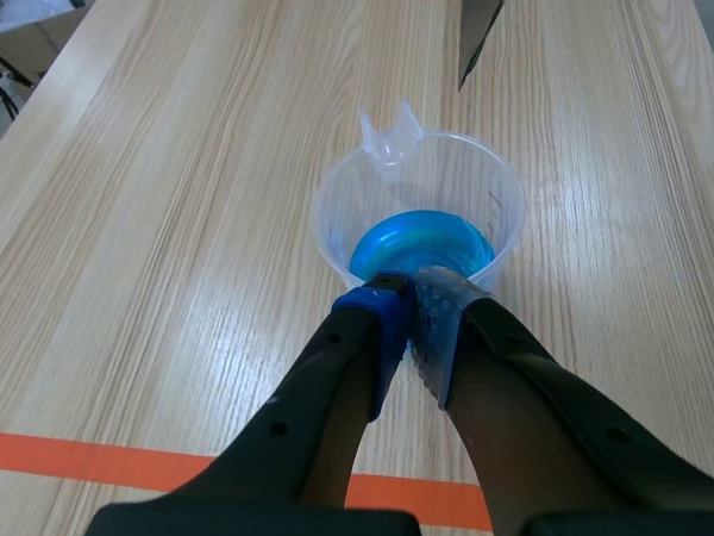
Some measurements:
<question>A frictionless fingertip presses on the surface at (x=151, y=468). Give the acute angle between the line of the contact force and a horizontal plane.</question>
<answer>89°</answer>
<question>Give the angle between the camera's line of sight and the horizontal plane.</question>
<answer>55°</answer>
